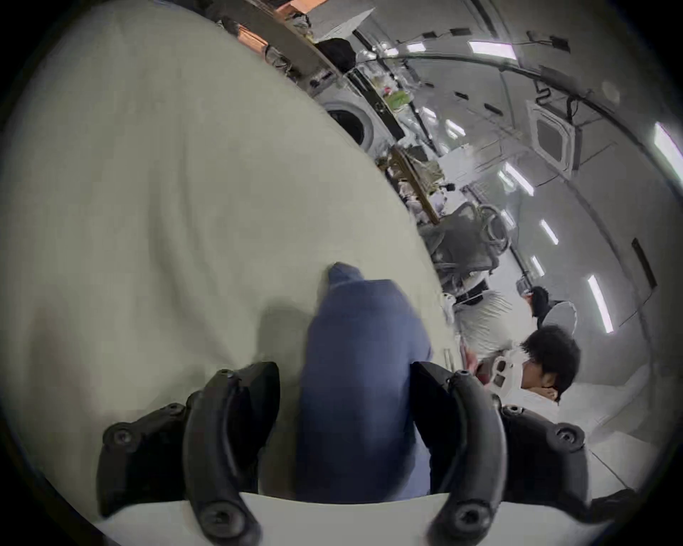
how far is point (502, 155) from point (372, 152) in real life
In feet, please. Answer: 22.9 ft
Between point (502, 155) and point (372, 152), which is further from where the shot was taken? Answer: point (502, 155)
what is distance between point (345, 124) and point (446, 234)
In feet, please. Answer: Close to 3.4 ft.
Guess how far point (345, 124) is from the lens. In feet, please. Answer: Roughly 3.4 ft.
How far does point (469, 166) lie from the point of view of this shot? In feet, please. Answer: Around 17.0 ft.
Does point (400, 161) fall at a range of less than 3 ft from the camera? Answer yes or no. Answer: no
